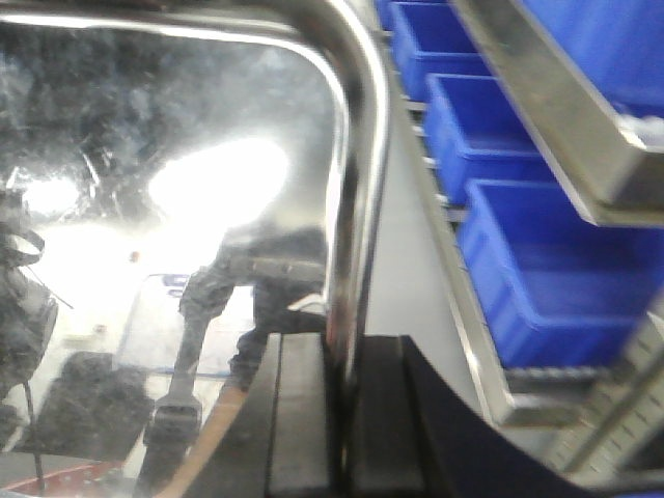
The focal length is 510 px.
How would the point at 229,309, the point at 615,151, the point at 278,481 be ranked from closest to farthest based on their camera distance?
the point at 278,481, the point at 229,309, the point at 615,151

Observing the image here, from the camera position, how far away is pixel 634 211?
49.9 cm

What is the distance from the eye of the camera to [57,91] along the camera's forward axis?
0.153m

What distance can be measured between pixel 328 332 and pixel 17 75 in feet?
0.398

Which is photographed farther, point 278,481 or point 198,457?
point 198,457

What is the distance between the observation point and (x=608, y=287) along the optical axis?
3.290ft

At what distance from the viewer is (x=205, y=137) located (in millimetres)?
150

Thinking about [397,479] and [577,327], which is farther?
[577,327]

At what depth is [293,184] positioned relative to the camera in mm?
150

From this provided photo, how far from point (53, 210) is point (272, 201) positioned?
2.61 inches

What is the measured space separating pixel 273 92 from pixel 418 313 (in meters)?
1.168

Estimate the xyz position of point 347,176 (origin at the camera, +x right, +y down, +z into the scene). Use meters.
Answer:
(0.004, -0.015, 0.139)

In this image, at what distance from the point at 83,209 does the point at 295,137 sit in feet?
0.219

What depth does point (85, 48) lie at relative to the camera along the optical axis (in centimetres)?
14.9

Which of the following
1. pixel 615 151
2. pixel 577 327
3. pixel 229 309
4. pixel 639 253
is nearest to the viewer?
pixel 229 309

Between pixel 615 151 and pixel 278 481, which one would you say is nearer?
pixel 278 481

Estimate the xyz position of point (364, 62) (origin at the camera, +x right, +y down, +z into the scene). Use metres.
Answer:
(0.008, -0.043, 0.131)

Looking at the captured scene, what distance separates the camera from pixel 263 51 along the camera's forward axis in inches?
5.76

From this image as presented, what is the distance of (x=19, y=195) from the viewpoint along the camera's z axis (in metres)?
0.156

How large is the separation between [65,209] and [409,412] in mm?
120

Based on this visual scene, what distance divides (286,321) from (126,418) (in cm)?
5.8

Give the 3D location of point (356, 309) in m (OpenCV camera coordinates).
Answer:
(0.005, 0.016, 0.109)

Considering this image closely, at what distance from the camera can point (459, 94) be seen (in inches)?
51.51
